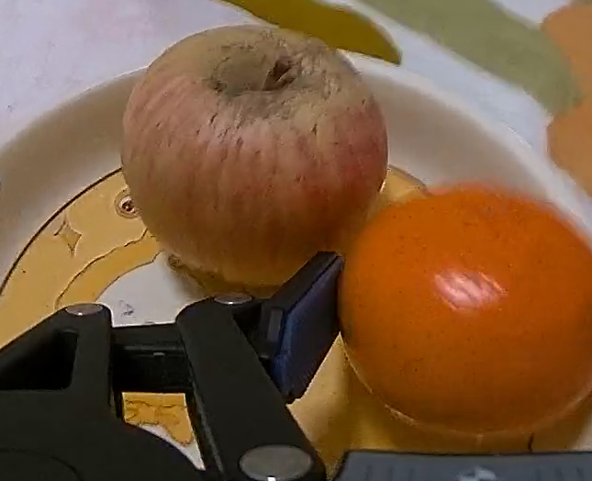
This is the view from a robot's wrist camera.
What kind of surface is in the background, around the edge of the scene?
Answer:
A pale, patterned tablecloth or similar surface
Tell me whether the plate at <39, 130> is closer to the camera than point <222, 312>. Yes or no?
Answer:
No.
Distance of the orange at <476, 305> from the lens? Answer in a sentence.
Answer:
The orange at <476, 305> is at a depth of 11.3cm.
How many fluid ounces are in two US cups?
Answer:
16 fluid ounces
Tell me which of the apple at <252, 162> and point <473, 217> is more distant from the lens. Answer in a sentence.
Answer:
Ranking the apple at <252, 162> and point <473, 217> by depth, the farther comes out as the apple at <252, 162>.
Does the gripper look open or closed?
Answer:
The gripper looks open, though only part of it is in view.
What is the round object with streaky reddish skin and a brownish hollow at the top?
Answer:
It is an apple.
How much farther away does point <302, 40> sit than point <413, 244>? Answer in a sentence.
Answer:
Subtracting the depth of point <413, 244> from that of point <302, 40> gives 5.5cm.
